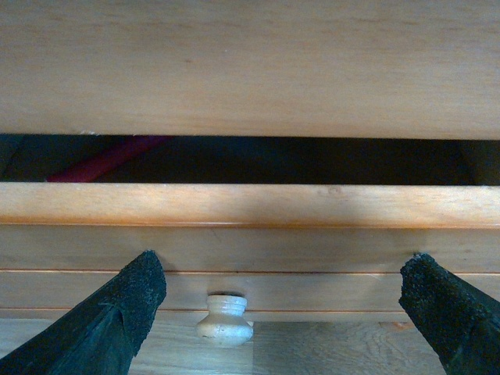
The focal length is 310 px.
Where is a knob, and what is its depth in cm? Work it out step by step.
Position in the image: (224, 319)
Edges: (219, 344), (238, 294)
Size in the image = √((238 − 219)² + (344 − 294)²) = 53 px
Physical size ≈ 1.9 cm
Depth = focal length × physical size / size in the image = 310 × 1.9 / 53 = 11.1 cm
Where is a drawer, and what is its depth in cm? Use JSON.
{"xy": [250, 205], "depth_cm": 7.7}
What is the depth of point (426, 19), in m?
0.062
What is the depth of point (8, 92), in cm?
7.9
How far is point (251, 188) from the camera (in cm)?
7.8
